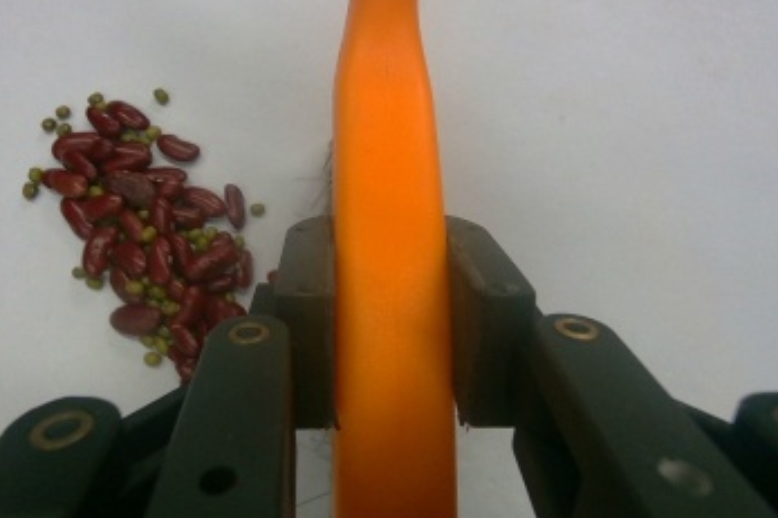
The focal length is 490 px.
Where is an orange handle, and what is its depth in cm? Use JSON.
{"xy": [395, 456], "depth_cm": 7.7}
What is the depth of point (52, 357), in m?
0.145
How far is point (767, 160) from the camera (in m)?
0.200
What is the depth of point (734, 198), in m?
0.193
